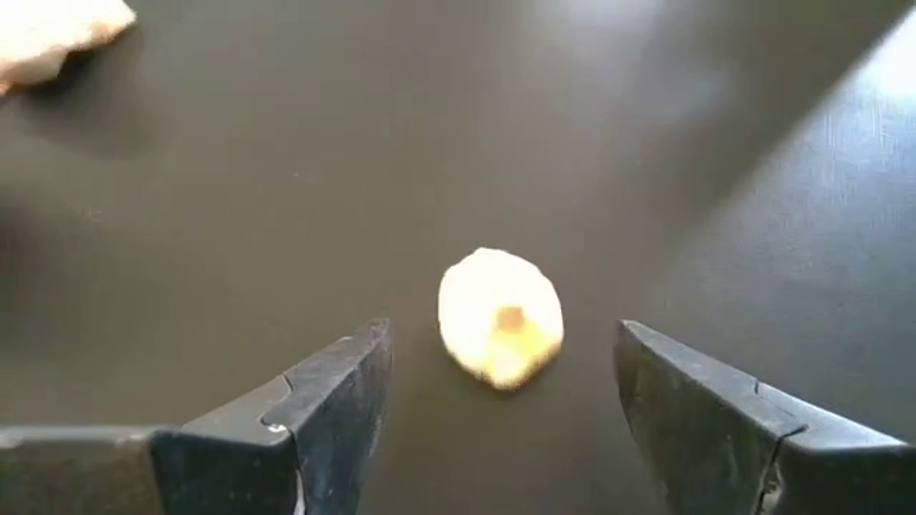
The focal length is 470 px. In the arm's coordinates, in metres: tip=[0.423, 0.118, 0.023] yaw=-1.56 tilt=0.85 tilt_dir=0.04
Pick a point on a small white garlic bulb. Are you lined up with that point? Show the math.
Small white garlic bulb: at (500, 318)
Spot straight below the gripper: (501, 370)
Error right in the picture ≈ -0.001 m
Error up in the picture ≈ 0.013 m
Picture right, in the arm's axes = (cos(yaw), sin(yaw)) = (cos(-1.56), sin(-1.56)) = (0.011, -1.000)
Picture up, in the arm's axes = (-sin(yaw), cos(yaw)) = (1.000, 0.011)
Move = error right × picture right + error up × picture up = -0.001 × (0.011, -1.000) + 0.013 × (1.000, 0.011) = (0.013, 0.001) m
New position = tip + move = (0.423, 0.118) + (0.013, 0.001) = (0.436, 0.119) m
Length of the move = √(0.013² + 0.001²) = 0.013 m
Lined up (within 0.02 m)? 0.013 < 0.02, so yes
